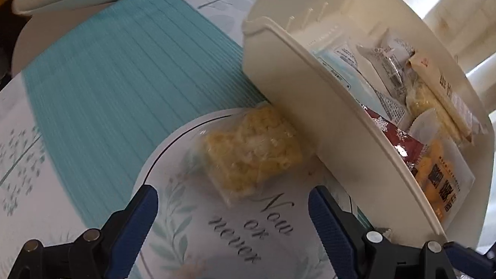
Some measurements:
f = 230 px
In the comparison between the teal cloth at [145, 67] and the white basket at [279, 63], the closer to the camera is the white basket.
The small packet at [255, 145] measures 7.7 centimetres across.
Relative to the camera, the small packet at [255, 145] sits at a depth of 17.6 centimetres.
